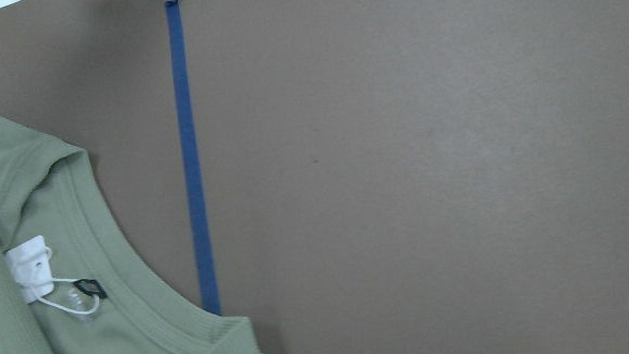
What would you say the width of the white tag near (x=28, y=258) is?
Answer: approx. 0.9 inches
